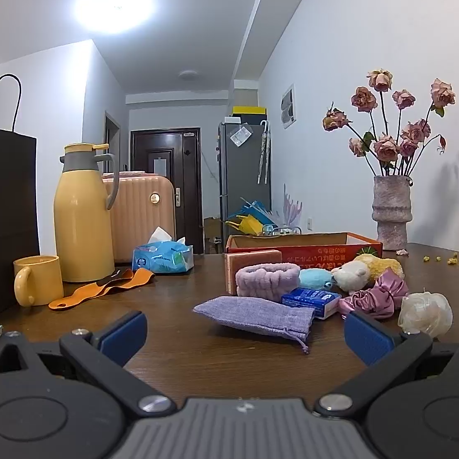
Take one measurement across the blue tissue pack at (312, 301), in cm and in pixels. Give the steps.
Physical span ≈ 8.0 cm
Edges: (284, 295), (337, 308)
Apparent span = sqrt((337 - 284)^2 + (308 - 295)^2) = 55 px
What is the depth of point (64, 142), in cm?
256.9
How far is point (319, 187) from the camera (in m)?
2.099
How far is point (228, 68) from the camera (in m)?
3.761
